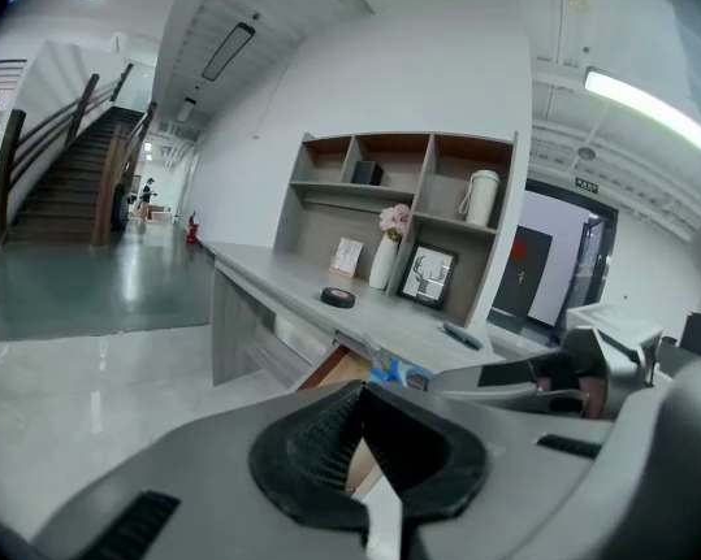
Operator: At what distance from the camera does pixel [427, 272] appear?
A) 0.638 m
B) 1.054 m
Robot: A
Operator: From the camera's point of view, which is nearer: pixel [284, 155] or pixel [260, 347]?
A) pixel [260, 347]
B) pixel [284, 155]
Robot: A
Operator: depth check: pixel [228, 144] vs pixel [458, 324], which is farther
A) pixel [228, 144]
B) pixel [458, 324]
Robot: A
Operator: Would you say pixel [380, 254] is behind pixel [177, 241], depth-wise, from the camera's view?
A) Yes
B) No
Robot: B
